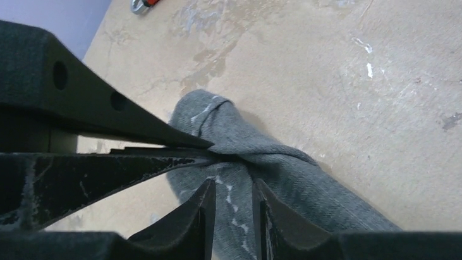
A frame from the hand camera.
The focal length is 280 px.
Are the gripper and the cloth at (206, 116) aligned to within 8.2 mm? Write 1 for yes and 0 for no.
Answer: 0
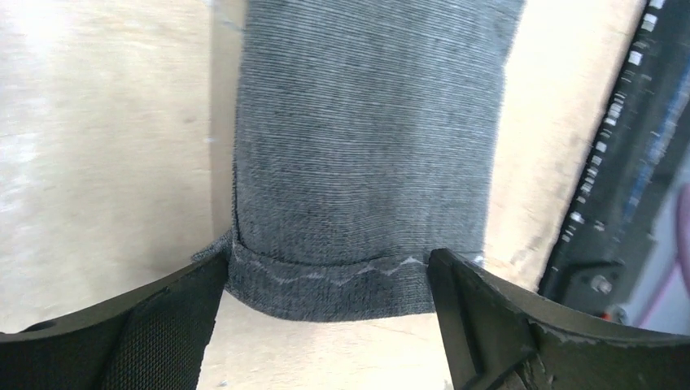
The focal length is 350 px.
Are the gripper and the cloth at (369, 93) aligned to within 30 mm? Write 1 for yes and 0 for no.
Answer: 0
